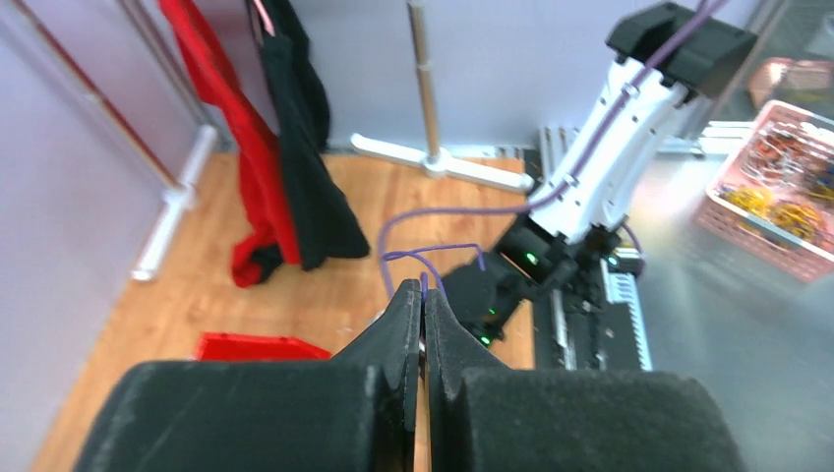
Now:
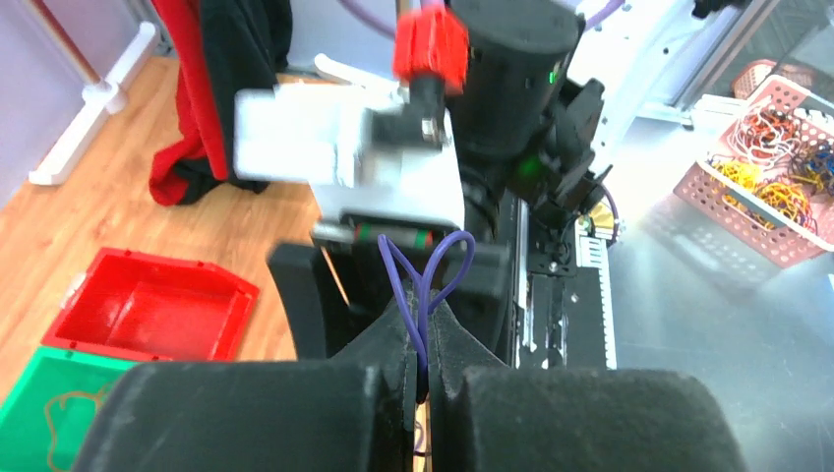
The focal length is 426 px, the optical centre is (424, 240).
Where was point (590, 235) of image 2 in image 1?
[617, 271]
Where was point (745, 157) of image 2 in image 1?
[757, 180]
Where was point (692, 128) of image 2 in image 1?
[703, 156]
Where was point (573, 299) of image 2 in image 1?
[609, 334]
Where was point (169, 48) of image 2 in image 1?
[226, 145]
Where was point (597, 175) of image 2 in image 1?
[610, 226]
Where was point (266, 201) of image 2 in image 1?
[325, 272]
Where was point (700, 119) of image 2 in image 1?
[710, 147]
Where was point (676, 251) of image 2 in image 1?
[701, 278]
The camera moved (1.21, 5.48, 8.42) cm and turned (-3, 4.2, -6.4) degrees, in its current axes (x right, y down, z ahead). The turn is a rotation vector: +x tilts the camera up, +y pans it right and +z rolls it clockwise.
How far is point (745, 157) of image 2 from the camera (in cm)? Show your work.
In image 1: (757, 180)
Lens distortion: small
Corrected for the turn = (757, 180) rotated by (3, -4.2, 6.4) degrees = (717, 195)
Disparity in y = 195 - 157 = 38 px
Pixels from centre = 195 - 240 = -45 px
Depth = (focal length * move down - pixels from centre * move ahead) / disparity = (426 * 5.48 - (-45) * 8.42) / 38 = (2334.48 - (-378.9)) / 38 = 2713.38 / 38 = 71.4 cm
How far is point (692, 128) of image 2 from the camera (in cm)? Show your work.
In image 1: (703, 156)
Lens distortion: small
Corrected for the turn = (703, 156) rotated by (3, -4.2, 6.4) degrees = (671, 166)
Disparity in y = 166 - 128 = 38 px
Pixels from centre = 166 - 240 = -74 px
Depth = (focal length * move down - pixels from centre * move ahead) / disparity = (426 * 5.48 - (-74) * 8.42) / 38 = (2334.48 - (-623.08)) / 38 = 2957.56 / 38 = 77.8 cm
